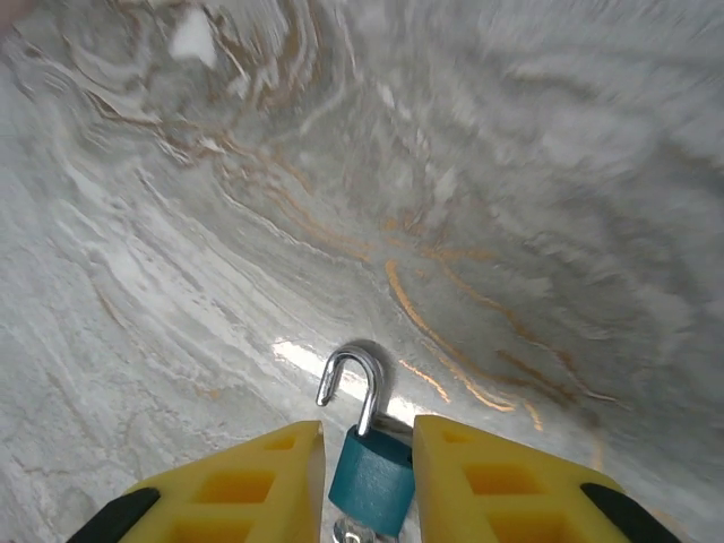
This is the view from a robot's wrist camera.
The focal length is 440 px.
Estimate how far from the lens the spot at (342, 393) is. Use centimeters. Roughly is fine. 14 centimetres.
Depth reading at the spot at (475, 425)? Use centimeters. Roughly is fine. 12 centimetres.
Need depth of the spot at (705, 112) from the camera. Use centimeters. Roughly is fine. 10 centimetres.
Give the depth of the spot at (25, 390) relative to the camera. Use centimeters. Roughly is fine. 22 centimetres.
